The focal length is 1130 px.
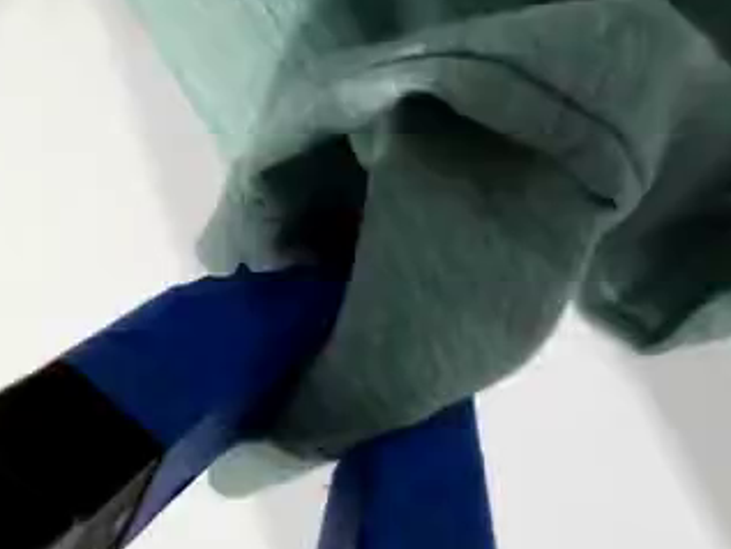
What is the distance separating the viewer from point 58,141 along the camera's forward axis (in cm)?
23.6

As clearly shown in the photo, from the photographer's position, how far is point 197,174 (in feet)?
0.725

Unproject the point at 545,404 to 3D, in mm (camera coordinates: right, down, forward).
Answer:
(33, 24, 203)

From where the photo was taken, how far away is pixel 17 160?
0.805ft

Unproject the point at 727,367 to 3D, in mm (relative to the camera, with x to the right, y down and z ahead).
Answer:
(58, 15, 182)

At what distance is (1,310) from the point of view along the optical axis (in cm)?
27.0

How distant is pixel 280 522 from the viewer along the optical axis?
0.826ft

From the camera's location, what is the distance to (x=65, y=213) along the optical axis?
0.245 meters

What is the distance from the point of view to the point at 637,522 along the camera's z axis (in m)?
0.203

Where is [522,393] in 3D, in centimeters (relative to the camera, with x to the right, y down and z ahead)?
(2.9, 2.2, 20.5)

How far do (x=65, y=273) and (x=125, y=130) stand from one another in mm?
44

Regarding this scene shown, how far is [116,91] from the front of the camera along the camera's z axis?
222 millimetres

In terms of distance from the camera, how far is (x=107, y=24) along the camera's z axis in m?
0.217
